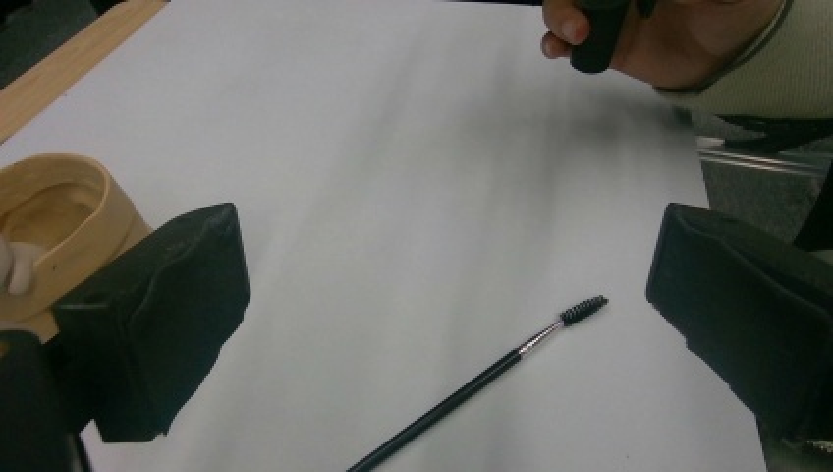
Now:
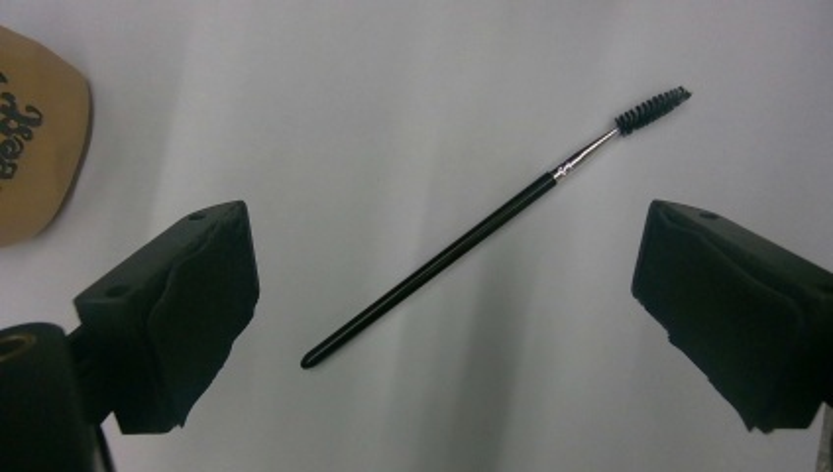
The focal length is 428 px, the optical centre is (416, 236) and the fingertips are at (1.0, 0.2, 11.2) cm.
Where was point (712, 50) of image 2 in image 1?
[616, 273]
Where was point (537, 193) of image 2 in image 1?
[507, 364]
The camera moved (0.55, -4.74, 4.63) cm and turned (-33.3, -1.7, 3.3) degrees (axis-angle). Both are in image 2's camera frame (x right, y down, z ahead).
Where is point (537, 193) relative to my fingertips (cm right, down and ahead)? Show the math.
In image 1: (507, 364)
Lens distortion: small
With the camera's turn undone = (507, 364) rotated by (33.3, 1.7, -3.3) degrees = (521, 102)
Shift in y = 102 - 193 = -91 px
Pixels from centre = 102 - 236 = -134 px
Depth = (focal length * move down - pixels from centre * move ahead) / shift = (428 * (-4.74) - (-134) * 4.63) / (-91) = (-2028.72 - (-620.42)) / (-91) = -1408.3 / (-91) = 15.5 cm
Right of the camera = (x - centre x) * depth / focal length = (537 - 416) * 15.5 / 428 = 4.4 cm
Down from the camera = (y - centre y) * depth / focal length = (193 - 236) * 15.5 / 428 = -1.6 cm
From the fingertips = (right, down, depth) - fingertips = (4.4, -1.6, 15.5) - (1.0, 0.2, 11.2) = (3.4, -1.8, 4.3) cm
Between the fingers? no
